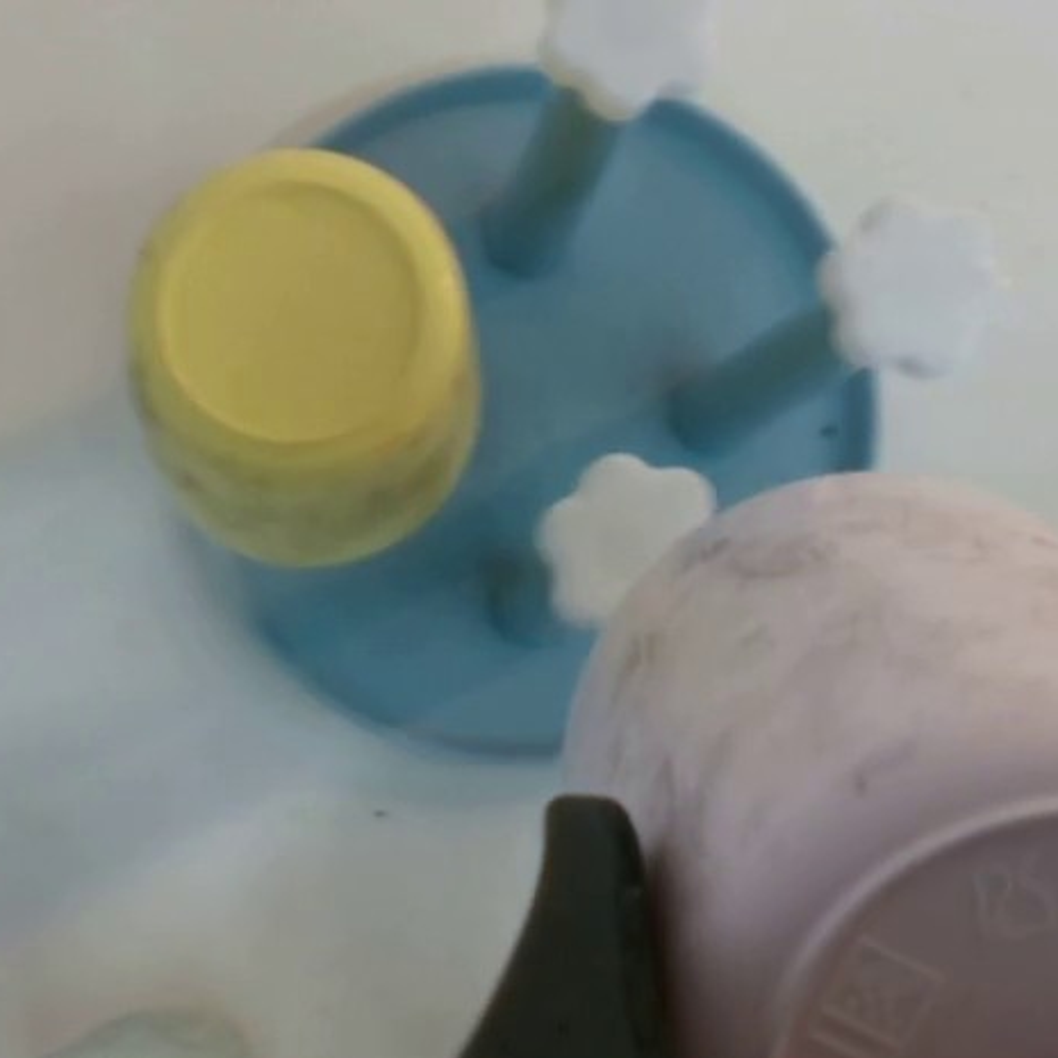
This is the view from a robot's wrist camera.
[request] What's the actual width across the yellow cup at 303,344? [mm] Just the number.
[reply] 57
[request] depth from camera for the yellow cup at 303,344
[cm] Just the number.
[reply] 22.2
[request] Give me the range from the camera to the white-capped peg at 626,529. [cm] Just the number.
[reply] 23.0
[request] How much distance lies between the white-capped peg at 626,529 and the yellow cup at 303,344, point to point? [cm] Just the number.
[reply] 6.1
